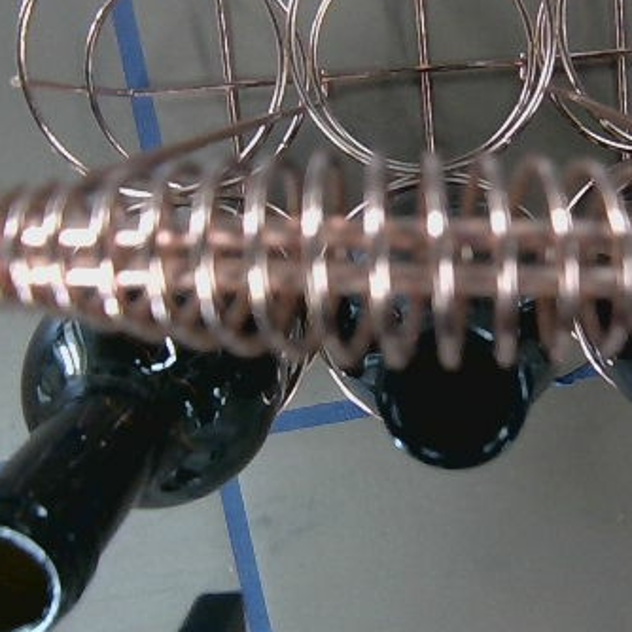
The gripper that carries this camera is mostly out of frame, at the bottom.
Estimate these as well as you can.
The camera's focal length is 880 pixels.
what sideways move puts the gripper in line with the coiled handle at (400,256)? Report lengths in cm. Number only. Positive means right. Answer: -1.8
Depth to the coiled handle at (400,256), please. Report lengths in cm. Number only. Answer: 14.6
up or down, end-effector frame, gripper line to the coiled handle at (400,256), how far
Report lengths in cm. Number only. Count down as positive. Answer: -6.4
